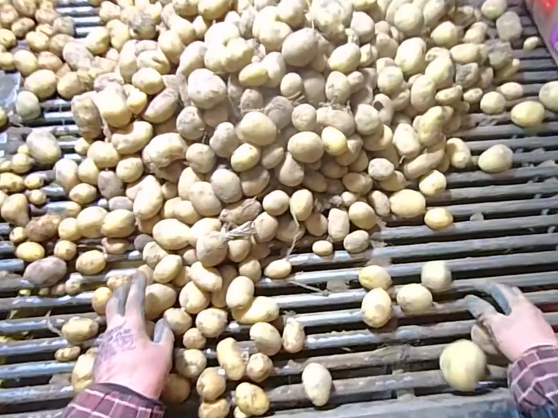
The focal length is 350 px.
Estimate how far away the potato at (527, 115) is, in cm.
63.6
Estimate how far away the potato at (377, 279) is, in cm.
52.9
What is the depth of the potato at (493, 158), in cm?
60.5
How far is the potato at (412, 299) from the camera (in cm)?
51.4
